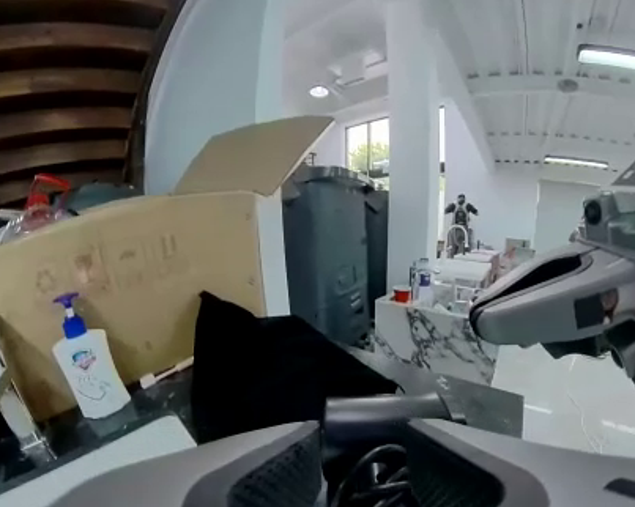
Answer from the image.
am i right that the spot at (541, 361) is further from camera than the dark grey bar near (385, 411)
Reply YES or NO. YES
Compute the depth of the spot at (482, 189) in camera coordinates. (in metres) The spot at (482, 189) sits about 4.717m away.
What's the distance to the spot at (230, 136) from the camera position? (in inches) Roughly 29.8in.
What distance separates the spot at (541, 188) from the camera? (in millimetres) It's roughly 3932mm from the lens.
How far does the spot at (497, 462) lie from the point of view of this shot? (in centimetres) About 3.2cm from the camera.
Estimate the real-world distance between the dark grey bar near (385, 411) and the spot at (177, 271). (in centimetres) Looks like 35.8cm.
